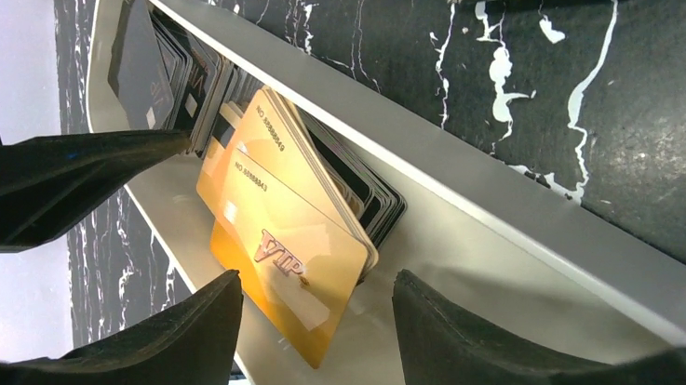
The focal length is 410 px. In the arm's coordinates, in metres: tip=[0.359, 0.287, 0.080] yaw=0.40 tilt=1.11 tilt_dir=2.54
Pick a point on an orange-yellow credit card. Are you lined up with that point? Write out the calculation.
Orange-yellow credit card: pixel (297, 257)
Where the gripper would land, going straight down: (302, 273)
Error right in the picture ≈ -0.003 m
Error up in the picture ≈ 0.006 m
Picture right, in the arm's axes = (cos(yaw), sin(yaw)) = (cos(0.40), sin(0.40)) = (0.921, 0.389)
Picture up, in the arm's axes = (-sin(yaw), cos(yaw)) = (-0.389, 0.921)
Move = error right × picture right + error up × picture up = -0.003 × (0.921, 0.389) + 0.006 × (-0.389, 0.921) = (-0.005, 0.004) m
Goal = tip + move = (0.359, 0.287) + (-0.005, 0.004) = (0.354, 0.291) m
Length of the move = √((-0.005)² + 0.004²) = 0.006 m
Lined up (within 0.02 m)? 0.006 < 0.02, so yes
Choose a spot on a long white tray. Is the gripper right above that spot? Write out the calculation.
Long white tray: pixel (563, 269)
Where the gripper would land, going straight down: (302, 273)
Error right in the picture ≈ 0.091 m
Error up in the picture ≈ 0.010 m
Picture right, in the arm's axes = (cos(yaw), sin(yaw)) = (cos(0.40), sin(0.40)) = (0.921, 0.389)
Picture up, in the arm's axes = (-sin(yaw), cos(yaw)) = (-0.389, 0.921)
Move = error right × picture right + error up × picture up = 0.091 × (0.921, 0.389) + 0.010 × (-0.389, 0.921) = (0.080, 0.045) m
Goal = tip + move = (0.359, 0.287) + (0.080, 0.045) = (0.439, 0.332) m
Length of the move = √(0.080² + 0.045²) = 0.092 m
Lined up (within 0.02 m)? 0.092 ≥ 0.02, so no
